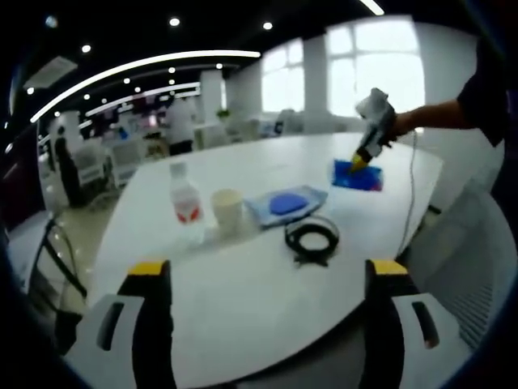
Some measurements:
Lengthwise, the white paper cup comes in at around 4.0 inches.
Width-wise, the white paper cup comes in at 2.3 inches.
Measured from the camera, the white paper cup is 13.7 inches away.
